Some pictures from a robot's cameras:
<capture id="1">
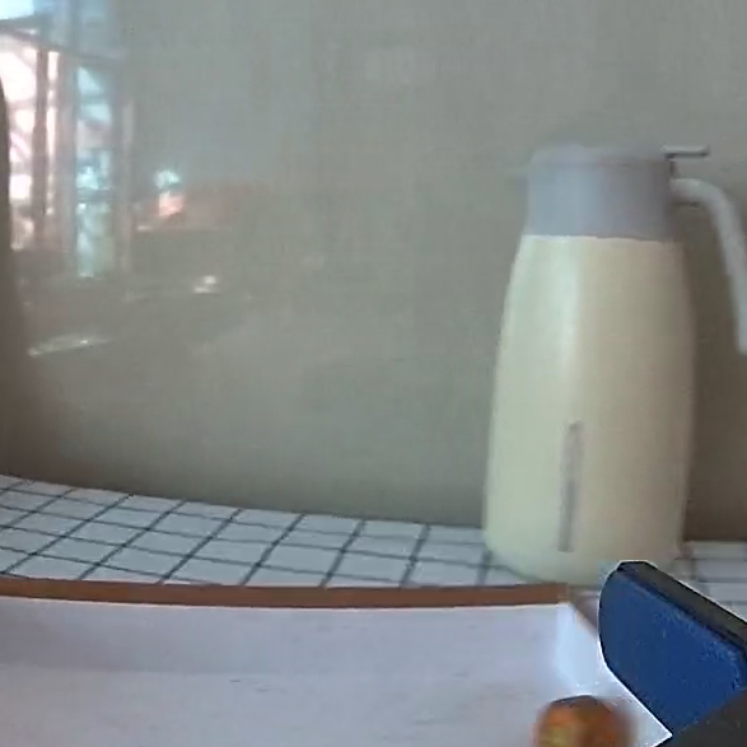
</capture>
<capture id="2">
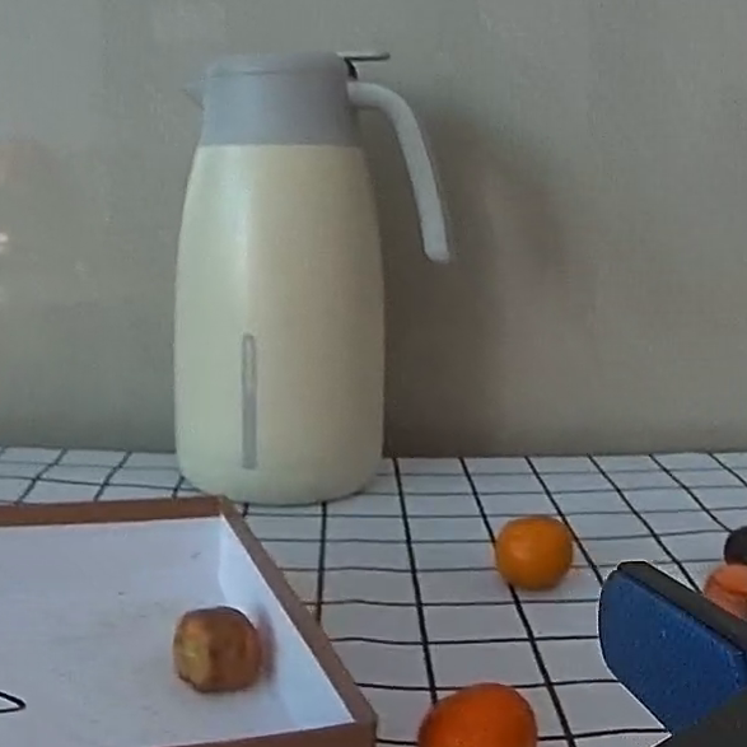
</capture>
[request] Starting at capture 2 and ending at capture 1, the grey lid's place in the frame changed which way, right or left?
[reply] Right
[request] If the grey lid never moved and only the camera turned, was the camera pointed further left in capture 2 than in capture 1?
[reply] No
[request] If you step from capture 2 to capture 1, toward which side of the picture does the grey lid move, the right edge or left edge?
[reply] Right edge
